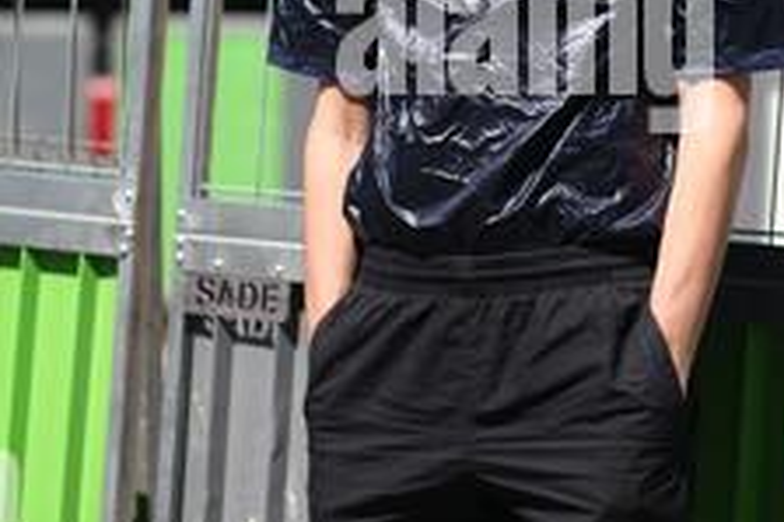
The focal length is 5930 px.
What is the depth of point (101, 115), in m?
12.109
